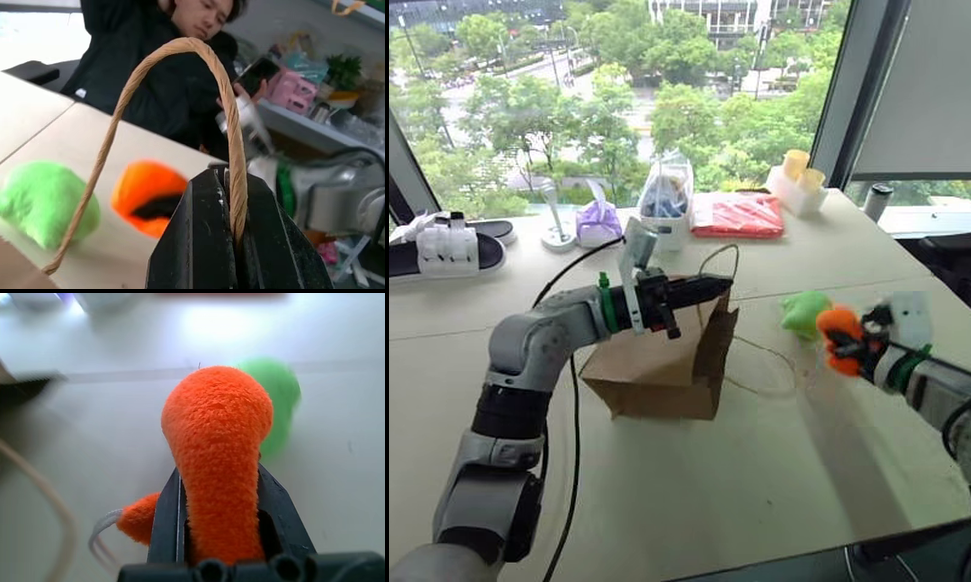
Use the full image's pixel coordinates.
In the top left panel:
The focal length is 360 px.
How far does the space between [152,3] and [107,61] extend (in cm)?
22.8

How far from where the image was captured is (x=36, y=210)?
0.298 meters

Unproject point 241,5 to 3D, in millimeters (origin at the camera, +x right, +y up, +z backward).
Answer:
(142, 402, -1047)

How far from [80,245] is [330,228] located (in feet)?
0.767

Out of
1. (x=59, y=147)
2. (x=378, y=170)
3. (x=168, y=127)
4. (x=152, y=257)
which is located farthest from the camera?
(x=168, y=127)

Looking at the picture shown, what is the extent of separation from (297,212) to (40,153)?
1.074 ft

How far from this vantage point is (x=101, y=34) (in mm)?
973

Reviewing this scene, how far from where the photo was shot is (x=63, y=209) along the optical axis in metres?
0.304

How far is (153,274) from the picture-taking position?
6.1cm

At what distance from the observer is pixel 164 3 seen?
1.038 m

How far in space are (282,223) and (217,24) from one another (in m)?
1.040

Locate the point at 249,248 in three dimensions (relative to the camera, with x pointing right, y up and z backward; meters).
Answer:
(0.010, -0.019, -0.063)

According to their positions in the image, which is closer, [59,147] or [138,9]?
[59,147]

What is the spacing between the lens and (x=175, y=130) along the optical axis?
893 mm

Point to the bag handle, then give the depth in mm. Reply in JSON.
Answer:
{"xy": [186, 45], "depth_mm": 94}

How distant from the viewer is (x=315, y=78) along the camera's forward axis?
1450 millimetres

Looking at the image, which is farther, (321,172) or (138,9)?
(138,9)

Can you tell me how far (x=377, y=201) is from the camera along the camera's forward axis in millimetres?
291
